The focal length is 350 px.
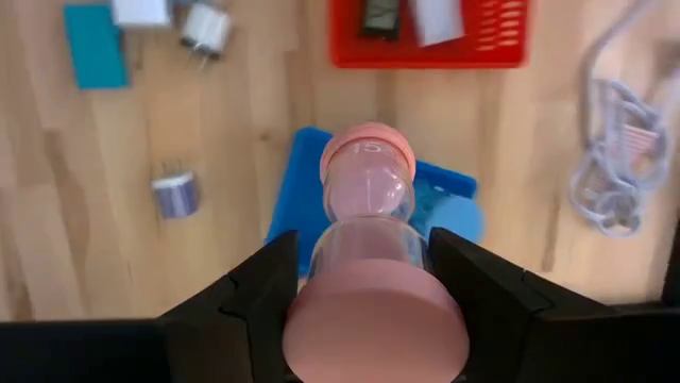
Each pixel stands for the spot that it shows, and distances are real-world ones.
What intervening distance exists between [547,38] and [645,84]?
114 millimetres

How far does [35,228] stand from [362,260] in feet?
1.205

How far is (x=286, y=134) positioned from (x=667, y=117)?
379mm

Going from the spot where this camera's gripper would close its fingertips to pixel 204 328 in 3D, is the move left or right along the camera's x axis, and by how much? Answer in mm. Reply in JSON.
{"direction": "left", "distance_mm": 29}

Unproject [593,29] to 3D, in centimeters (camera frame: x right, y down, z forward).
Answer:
(23.9, -14.9, 32.0)

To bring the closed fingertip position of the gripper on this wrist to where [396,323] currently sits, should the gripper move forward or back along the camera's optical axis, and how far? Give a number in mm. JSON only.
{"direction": "back", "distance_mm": 32}

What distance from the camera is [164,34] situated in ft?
0.942

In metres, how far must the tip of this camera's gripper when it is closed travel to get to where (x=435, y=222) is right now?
0.145

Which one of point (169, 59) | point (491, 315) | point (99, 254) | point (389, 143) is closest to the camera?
point (491, 315)

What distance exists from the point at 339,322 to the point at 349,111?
259 mm

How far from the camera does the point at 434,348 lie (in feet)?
0.258

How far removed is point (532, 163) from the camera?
0.346 metres

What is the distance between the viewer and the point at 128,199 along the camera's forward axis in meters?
0.316

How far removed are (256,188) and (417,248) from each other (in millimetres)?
250

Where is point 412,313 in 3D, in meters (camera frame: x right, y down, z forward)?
(0.016, 0.027, 0.076)

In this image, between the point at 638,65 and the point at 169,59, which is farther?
the point at 638,65

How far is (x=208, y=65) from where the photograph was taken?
296 millimetres

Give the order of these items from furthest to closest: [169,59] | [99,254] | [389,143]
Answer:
1. [99,254]
2. [169,59]
3. [389,143]

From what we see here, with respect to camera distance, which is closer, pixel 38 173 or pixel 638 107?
pixel 38 173

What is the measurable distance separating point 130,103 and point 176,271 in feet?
0.526

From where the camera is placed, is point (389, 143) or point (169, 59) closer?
point (389, 143)

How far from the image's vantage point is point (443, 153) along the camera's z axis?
334 millimetres

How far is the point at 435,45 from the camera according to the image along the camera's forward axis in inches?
11.87

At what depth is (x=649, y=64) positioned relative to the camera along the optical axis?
0.332 m

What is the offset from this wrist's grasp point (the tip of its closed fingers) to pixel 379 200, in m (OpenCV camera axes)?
(0.004, -0.014, 0.009)

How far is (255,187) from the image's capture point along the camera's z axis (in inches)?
12.76

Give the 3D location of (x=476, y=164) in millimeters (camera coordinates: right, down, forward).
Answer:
(136, -24, 340)
